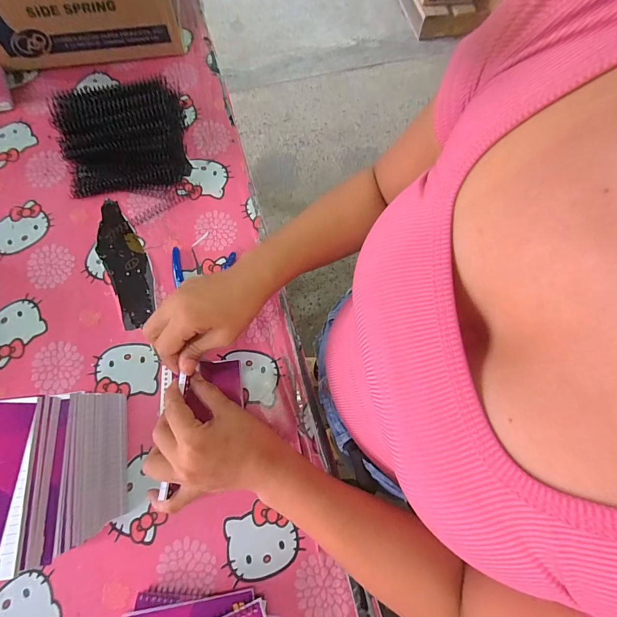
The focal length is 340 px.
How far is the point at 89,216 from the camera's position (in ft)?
1.636

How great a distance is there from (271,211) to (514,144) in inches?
54.73

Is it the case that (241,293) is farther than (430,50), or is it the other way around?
(430,50)

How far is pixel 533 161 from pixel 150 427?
0.451 m

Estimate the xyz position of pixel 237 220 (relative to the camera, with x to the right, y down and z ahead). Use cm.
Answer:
(-10.6, -13.1, 50.7)

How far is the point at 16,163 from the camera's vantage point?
52.9 centimetres

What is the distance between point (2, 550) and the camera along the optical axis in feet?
0.838

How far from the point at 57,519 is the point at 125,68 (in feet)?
2.236

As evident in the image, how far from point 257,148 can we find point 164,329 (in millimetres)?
1583

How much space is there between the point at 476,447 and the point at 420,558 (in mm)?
170

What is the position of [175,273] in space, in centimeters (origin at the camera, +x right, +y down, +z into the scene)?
(-18.5, -4.9, 47.1)

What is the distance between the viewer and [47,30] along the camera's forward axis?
533mm

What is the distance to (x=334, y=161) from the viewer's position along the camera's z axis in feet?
5.270

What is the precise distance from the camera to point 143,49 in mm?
583

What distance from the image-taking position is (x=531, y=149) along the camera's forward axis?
0.154 meters

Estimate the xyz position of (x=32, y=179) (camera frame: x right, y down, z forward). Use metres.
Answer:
(-0.424, -0.198, 0.520)

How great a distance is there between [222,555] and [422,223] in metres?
0.403

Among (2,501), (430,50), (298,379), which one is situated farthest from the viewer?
(430,50)

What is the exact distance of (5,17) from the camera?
506 mm

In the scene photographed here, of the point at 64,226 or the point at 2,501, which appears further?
the point at 64,226

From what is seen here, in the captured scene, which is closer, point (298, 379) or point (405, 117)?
point (298, 379)

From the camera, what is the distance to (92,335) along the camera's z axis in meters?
0.446

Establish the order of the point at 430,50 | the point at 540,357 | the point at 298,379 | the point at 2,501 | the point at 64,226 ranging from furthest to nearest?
the point at 430,50, the point at 64,226, the point at 298,379, the point at 2,501, the point at 540,357
